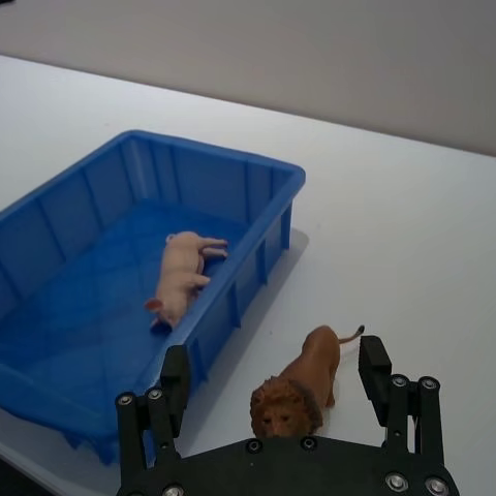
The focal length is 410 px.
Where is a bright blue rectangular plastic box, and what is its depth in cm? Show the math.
Position in the image: (42, 331)
Opposite edges: (13, 203), (228, 337)
Apparent size = sqrt((228 - 13)^2 + (337 - 203)^2) = 253 px
Real size: about 18.0 cm
Depth = focal length * real size / apparent size = 410 * 18.0 / 253 = 29.2 cm
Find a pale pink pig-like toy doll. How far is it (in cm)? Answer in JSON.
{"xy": [187, 250], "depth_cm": 31.4}
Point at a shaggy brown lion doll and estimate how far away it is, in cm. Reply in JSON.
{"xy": [286, 405], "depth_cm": 17.9}
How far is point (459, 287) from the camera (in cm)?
33.0
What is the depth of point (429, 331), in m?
0.297
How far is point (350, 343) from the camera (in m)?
0.289
